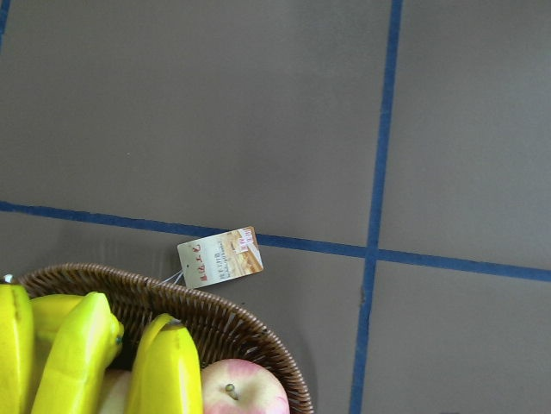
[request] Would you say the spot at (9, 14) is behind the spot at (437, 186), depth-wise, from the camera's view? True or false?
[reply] true
